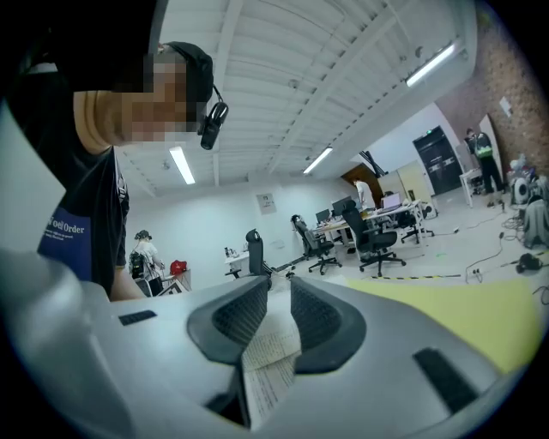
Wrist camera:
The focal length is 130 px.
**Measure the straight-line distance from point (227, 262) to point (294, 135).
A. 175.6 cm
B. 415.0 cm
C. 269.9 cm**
C

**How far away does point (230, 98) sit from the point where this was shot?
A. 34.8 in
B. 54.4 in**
B

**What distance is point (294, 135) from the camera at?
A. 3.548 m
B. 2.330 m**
B

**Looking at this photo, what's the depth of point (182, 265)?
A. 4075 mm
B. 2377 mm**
B

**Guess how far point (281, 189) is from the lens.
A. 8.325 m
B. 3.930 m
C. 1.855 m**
B

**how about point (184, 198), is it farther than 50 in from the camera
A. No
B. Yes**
B

